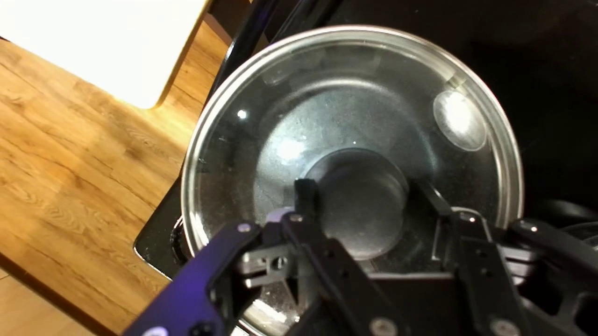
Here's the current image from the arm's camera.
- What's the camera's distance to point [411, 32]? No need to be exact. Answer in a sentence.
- Relative to the camera, point [411, 32] sits at a depth of 28 cm.
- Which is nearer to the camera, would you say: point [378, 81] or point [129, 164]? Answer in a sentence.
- Of the two, point [378, 81] and point [129, 164], the one nearest the camera is point [378, 81].
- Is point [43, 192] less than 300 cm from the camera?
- Yes
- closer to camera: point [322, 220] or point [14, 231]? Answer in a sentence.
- In this photo, of point [322, 220] and point [14, 231], the one closer to the camera is point [322, 220].
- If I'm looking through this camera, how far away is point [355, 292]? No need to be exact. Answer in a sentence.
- From the viewpoint of this photo, point [355, 292] is 8 cm away.
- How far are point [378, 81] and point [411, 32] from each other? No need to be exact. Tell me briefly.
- The straight-line distance between point [378, 81] and point [411, 32] is 10 cm.
